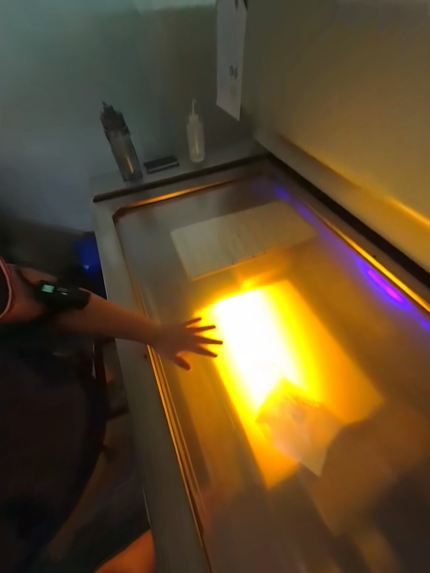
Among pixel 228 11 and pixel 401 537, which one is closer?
pixel 401 537

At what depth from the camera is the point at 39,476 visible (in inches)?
11.94

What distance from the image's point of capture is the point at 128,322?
43.6 cm

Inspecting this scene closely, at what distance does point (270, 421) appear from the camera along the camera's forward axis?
1.998 feet

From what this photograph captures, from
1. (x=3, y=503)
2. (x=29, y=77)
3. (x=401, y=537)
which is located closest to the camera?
(x=3, y=503)

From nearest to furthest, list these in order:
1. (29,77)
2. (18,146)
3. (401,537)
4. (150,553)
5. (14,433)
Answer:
(14,433) < (150,553) < (401,537) < (29,77) < (18,146)

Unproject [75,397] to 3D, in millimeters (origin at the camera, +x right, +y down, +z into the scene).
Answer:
(-261, 208, 379)

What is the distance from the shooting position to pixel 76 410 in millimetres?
369

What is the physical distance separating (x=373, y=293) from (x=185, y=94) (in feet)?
3.477

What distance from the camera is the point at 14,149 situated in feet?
2.976

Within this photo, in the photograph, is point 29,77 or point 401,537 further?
point 29,77

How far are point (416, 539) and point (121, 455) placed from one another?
2.579ft

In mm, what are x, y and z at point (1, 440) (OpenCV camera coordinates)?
(-327, 236, 309)

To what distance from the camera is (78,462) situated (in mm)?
330

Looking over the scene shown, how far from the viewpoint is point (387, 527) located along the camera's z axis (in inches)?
21.87

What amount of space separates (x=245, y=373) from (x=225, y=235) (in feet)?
1.615

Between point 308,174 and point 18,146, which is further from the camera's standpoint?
point 18,146

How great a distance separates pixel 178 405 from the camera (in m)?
0.651

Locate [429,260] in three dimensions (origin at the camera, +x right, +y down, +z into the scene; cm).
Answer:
(59.9, -7.3, 56.4)

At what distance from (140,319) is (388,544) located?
0.863 m

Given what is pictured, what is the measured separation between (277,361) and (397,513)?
0.503 m

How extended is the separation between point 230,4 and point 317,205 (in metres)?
0.693

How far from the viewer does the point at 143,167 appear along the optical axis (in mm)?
897
